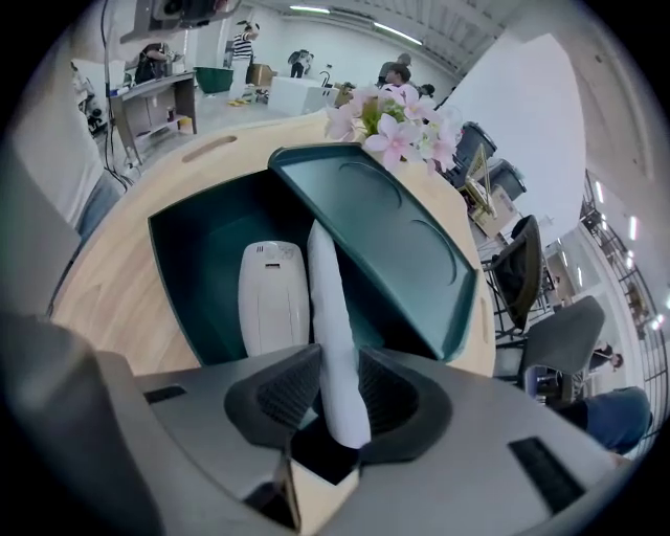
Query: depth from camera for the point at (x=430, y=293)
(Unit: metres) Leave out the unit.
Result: 0.129
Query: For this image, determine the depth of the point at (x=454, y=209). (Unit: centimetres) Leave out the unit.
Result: 47.6
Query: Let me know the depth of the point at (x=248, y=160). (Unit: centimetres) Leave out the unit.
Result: 20.5
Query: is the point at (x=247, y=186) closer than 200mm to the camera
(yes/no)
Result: Yes
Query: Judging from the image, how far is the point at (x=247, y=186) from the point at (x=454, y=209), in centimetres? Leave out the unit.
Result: 62.4
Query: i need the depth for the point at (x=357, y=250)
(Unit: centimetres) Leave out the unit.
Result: 11.7
